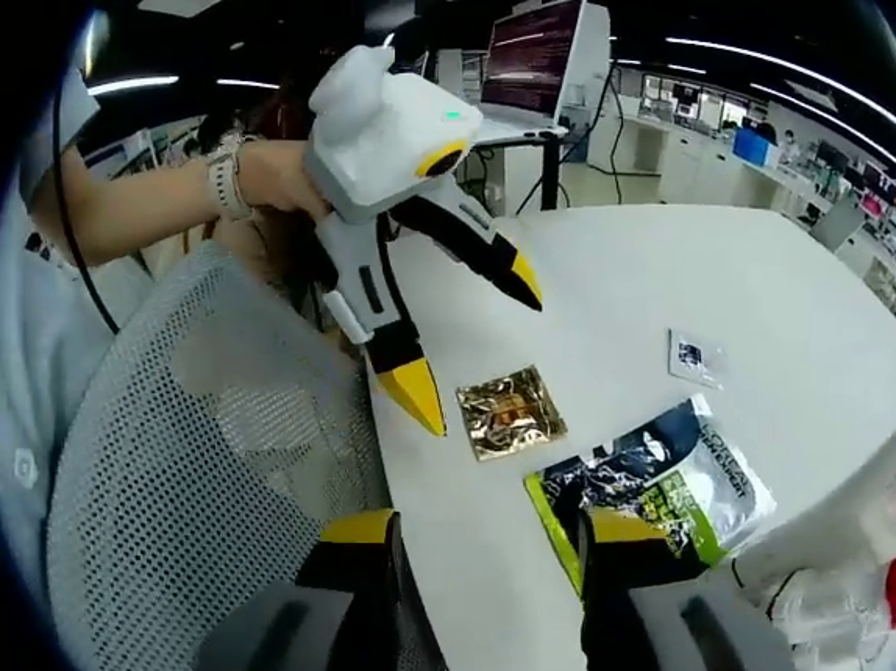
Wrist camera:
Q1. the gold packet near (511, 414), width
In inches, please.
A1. Something like 2.5 in.

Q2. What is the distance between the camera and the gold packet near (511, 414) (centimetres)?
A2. The camera is 23.0 cm from the gold packet near (511, 414).

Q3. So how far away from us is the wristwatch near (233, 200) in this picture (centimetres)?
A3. It's roughly 14.2 cm from the lens.

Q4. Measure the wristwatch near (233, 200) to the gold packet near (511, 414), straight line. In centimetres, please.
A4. About 24.5 cm.

